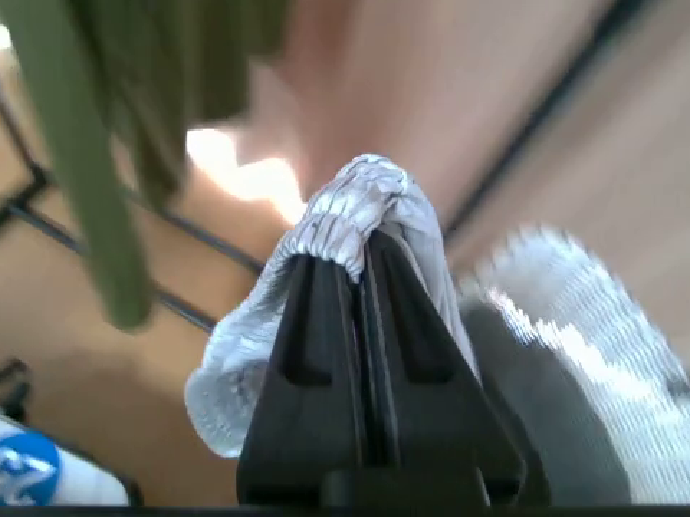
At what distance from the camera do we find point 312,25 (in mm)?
585

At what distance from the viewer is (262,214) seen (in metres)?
0.94

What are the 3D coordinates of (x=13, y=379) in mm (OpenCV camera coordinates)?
(-514, 189, 684)

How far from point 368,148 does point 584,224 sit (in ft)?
1.05

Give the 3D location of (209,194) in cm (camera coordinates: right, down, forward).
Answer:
(-27.5, -13.0, 92.9)

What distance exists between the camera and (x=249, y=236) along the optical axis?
907 millimetres

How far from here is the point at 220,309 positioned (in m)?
0.83

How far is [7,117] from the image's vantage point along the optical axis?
0.89 metres

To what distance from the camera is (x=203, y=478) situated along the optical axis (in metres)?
0.71

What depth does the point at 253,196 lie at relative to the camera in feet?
3.12

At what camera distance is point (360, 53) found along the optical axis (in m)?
0.59

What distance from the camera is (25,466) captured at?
19.53 inches

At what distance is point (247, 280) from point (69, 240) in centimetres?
33.2

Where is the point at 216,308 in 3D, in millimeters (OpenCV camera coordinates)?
(-232, 90, 828)
